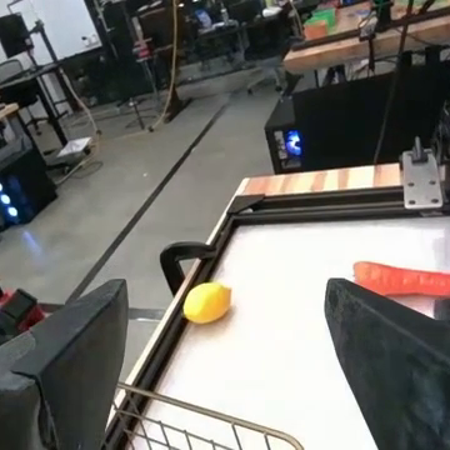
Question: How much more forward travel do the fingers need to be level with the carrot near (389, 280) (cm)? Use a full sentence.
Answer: The axial distance from the jaws to the carrot near (389, 280) is 34cm.

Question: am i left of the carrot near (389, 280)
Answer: yes

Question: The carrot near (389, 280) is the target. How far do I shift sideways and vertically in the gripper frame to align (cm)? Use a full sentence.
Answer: Aligning the claw with the carrot near (389, 280) in the gripper's frame takes 23cm right and 17cm down.

